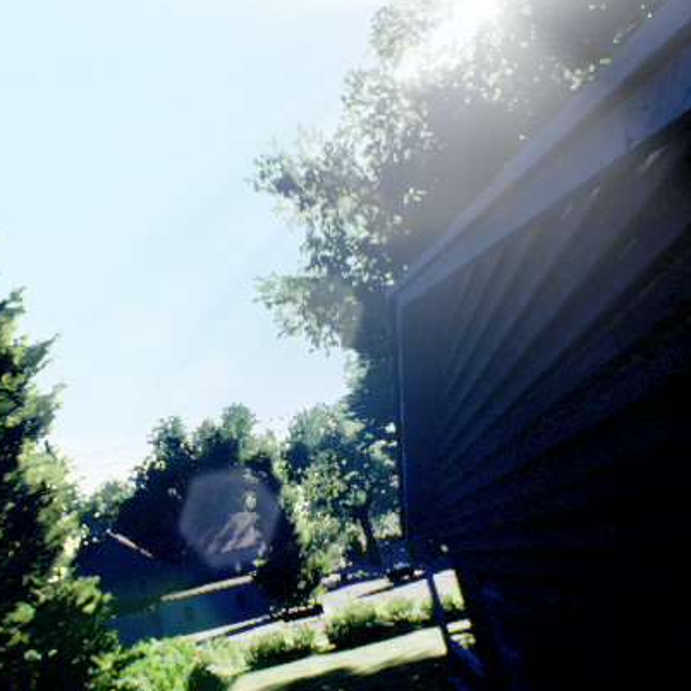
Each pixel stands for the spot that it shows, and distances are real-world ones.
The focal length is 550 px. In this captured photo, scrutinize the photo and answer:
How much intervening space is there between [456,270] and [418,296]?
1217 mm

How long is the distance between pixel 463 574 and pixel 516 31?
774 inches

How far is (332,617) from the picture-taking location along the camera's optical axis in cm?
2262

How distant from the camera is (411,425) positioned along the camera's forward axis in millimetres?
7354

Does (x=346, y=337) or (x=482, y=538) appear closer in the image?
(x=482, y=538)

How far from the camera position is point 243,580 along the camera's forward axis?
5141 centimetres

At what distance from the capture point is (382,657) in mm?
18064

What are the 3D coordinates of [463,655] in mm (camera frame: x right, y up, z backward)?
(2479, -6567, -11336)

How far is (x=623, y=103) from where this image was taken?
65.9 inches

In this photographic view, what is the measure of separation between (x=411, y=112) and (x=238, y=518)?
164ft

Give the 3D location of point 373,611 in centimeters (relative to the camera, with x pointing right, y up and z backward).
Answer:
(120, -1129, -2255)

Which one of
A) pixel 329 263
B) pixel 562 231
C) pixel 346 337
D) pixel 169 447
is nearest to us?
pixel 562 231

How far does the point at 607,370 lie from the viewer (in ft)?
10.2

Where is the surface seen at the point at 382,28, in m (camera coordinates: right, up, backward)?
(1.30, 12.22, -23.17)

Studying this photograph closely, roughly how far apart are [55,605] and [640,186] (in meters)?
11.2

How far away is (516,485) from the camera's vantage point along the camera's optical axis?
5.01m

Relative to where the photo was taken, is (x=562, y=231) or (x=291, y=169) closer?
(x=562, y=231)

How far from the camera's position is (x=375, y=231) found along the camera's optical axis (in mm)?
24709

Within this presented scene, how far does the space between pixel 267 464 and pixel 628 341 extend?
49764mm

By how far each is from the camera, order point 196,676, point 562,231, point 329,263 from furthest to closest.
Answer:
1. point 329,263
2. point 196,676
3. point 562,231

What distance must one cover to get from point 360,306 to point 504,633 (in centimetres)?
1609

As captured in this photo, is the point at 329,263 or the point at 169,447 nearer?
the point at 329,263

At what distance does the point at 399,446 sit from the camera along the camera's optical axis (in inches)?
313
